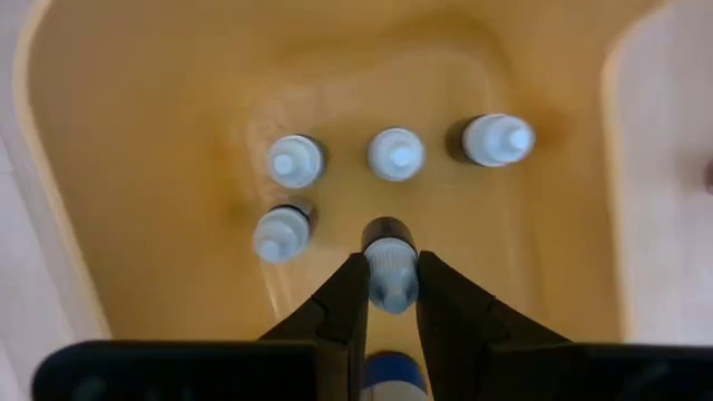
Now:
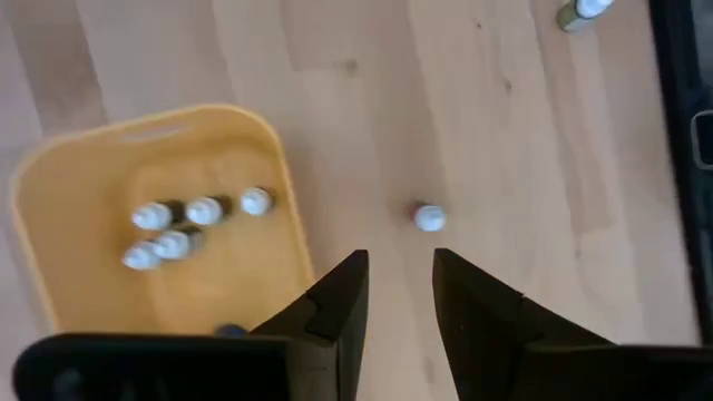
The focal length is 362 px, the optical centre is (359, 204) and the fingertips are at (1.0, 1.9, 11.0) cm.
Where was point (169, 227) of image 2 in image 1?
[316, 184]
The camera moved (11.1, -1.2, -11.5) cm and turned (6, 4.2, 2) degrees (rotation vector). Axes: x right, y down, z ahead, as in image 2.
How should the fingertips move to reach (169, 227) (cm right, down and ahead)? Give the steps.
In image 1: (316, 184)
Lens distortion: small
With the camera's turn undone = (316, 184) rotated by (-6, -4.2, -2) degrees = (289, 224)
Disparity in x = 289 - 169 = 120 px
Pixels from centre = 289 - 359 = -70 px
Depth = (focal length * move right - pixels from centre * move ahead) / disparity = (362 * 11.1 - (-70) * (-11.5)) / 120 = (4018.2 - 805) / 120 = 3213.2 / 120 = 26.8 cm
Right of the camera = (x - centre x) * depth / focal length = (169 - 359) * 26.8 / 362 = -14.1 cm
Down from the camera = (y - centre y) * depth / focal length = (227 - 204) * 26.8 / 362 = 1.7 cm
Offset = (right, down, depth) - fingertips = (-14.1, 1.7, 26.8) - (1.0, 1.9, 11.0) = (-15.1, -0.2, 15.8) cm
Is that point where the fingertips would close? no
